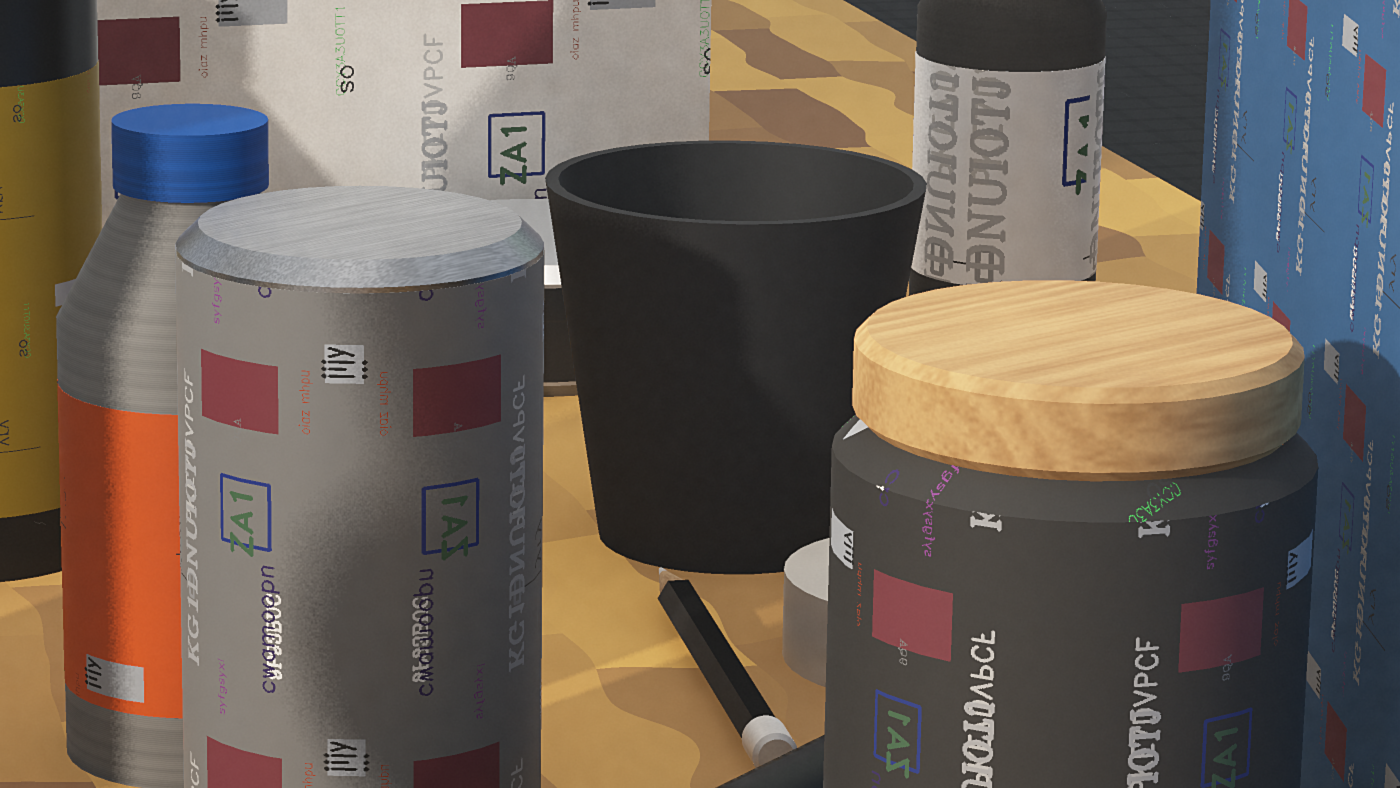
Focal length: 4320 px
The range from the camera to the jar at <1069, 544> is 66.3 centimeters.
The z-distance from the camera to pixel <500, 605> is 77.2 centimeters.
From the lens, pixel <1047, 145> is about 116.8 centimeters away.
